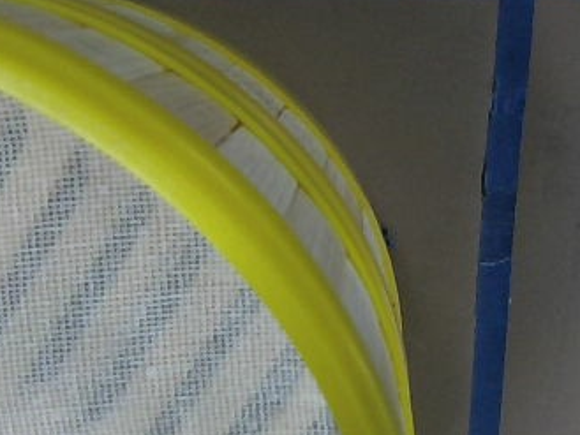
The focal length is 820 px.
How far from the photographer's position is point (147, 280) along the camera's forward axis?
0.177 meters

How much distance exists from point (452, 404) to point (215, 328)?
11.4 centimetres

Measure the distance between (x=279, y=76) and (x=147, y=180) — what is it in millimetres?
115

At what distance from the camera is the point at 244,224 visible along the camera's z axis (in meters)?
0.133

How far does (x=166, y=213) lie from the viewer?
0.563ft

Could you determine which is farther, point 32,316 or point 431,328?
point 431,328

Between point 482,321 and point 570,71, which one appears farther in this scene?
point 482,321

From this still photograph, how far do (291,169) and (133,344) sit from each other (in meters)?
0.053

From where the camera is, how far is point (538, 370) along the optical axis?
25.6 centimetres

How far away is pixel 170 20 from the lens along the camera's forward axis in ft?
0.751

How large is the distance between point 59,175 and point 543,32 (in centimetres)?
13.9

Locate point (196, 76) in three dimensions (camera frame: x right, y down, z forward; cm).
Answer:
(-1.9, -2.8, 16.8)

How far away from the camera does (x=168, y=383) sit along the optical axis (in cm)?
18.4

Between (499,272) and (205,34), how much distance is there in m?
0.112

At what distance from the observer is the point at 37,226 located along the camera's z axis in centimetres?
17.7

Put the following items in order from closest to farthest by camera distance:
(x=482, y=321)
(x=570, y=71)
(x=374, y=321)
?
1. (x=374, y=321)
2. (x=570, y=71)
3. (x=482, y=321)

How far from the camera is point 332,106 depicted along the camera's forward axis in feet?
0.787

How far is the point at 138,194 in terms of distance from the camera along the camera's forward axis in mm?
170

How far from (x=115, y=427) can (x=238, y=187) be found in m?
0.081

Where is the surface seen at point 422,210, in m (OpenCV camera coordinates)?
(0.040, -0.002, 0.246)

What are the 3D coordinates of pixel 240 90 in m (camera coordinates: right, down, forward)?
(-0.011, -0.028, 0.183)

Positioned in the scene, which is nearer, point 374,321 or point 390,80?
point 374,321

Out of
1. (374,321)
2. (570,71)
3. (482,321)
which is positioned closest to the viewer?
(374,321)
